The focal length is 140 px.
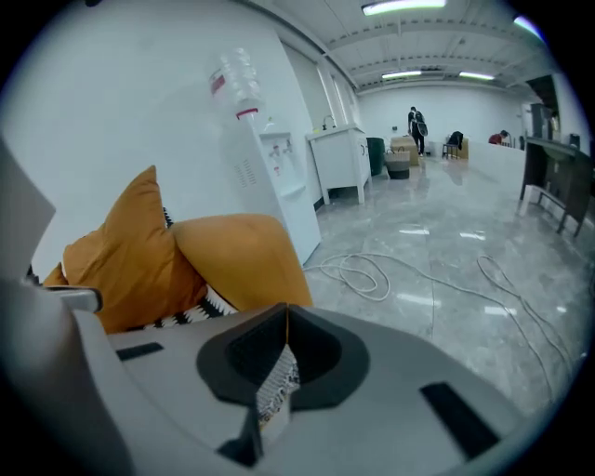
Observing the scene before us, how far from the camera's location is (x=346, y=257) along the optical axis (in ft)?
2.50

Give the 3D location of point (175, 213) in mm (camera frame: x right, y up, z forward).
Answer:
(-549, 101, 520)

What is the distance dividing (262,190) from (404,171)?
1.94m

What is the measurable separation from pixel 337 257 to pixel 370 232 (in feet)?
1.01

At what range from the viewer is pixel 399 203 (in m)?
1.09

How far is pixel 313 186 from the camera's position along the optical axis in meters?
1.37

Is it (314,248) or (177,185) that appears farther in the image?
(314,248)

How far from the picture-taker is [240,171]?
0.64 meters

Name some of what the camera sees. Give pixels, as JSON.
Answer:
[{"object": "white water dispenser", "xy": [271, 177]}]

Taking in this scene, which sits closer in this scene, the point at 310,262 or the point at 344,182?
the point at 310,262

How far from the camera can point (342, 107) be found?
2107mm

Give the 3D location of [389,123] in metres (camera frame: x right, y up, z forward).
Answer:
(2.422, 2.967, 2.745)

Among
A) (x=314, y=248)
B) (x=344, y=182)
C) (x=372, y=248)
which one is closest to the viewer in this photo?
(x=372, y=248)

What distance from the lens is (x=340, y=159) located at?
3.900 feet

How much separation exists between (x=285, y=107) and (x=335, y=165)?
68.2cm

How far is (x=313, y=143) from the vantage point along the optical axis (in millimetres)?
1226

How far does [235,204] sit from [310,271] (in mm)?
554

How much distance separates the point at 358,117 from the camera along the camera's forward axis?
282.7 centimetres
